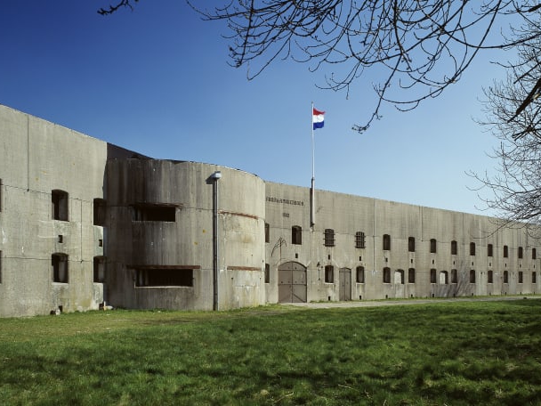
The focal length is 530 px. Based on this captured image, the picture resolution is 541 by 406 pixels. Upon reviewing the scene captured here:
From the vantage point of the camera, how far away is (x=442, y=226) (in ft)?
146

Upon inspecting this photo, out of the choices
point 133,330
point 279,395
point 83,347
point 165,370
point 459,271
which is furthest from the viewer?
point 459,271

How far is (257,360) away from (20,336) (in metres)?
7.08

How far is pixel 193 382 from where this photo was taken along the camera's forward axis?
789 centimetres

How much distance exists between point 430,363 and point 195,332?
650 centimetres

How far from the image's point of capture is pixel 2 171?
19.0 meters

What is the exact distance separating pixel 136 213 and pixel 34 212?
15.8ft

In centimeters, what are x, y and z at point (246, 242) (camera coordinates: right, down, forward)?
(-117, 198, 2641)

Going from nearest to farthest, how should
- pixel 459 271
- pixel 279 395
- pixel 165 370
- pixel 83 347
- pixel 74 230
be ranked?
pixel 279 395 → pixel 165 370 → pixel 83 347 → pixel 74 230 → pixel 459 271

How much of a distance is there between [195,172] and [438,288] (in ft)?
89.5

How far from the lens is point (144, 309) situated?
23279 millimetres

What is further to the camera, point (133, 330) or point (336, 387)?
point (133, 330)

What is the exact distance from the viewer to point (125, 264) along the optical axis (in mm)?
23591

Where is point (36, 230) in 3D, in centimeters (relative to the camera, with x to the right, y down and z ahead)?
(-892, 104, 2044)

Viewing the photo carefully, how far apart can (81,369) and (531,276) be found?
181 feet

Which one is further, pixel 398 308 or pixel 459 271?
pixel 459 271

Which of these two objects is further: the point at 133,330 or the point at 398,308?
the point at 398,308

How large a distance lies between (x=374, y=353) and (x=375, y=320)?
6985mm

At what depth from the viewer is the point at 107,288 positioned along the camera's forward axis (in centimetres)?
2367

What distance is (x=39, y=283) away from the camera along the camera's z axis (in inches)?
800

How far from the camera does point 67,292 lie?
70.8 ft

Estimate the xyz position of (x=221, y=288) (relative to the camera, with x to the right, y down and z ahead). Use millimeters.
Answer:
(-2315, 4038, 24859)

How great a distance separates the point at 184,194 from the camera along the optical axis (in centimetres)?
2419
